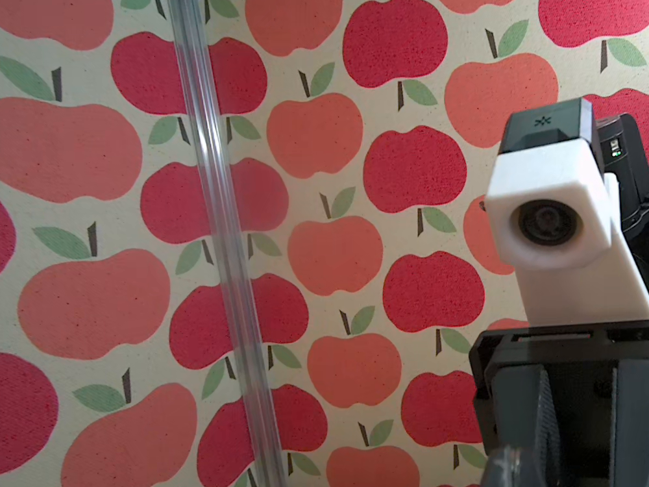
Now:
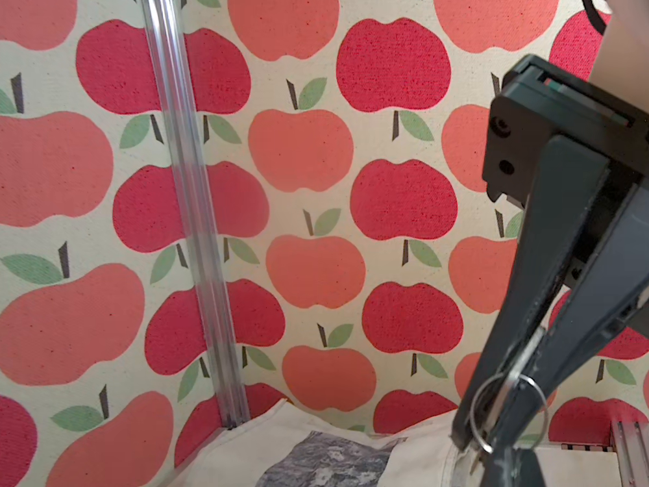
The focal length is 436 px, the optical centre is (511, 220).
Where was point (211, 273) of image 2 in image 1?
[257, 382]
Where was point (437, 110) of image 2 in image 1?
[457, 203]
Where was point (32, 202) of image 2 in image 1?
[101, 335]
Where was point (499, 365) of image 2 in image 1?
moved
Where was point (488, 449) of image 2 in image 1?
moved
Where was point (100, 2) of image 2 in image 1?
[161, 150]
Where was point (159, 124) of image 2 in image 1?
[210, 248]
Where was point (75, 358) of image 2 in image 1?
[135, 482]
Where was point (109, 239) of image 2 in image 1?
[166, 361]
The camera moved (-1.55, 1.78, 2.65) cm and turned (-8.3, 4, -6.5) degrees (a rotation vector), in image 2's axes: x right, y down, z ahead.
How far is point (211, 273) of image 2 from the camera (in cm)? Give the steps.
Match in image 1: (257, 382)
Lens distortion: small, but non-square pixels can throw off triangulation
Depth ≈ 79.1 cm
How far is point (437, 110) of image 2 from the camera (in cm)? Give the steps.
Match in image 1: (457, 203)
Lens distortion: small, but non-square pixels can throw off triangulation
Depth ≈ 70.0 cm
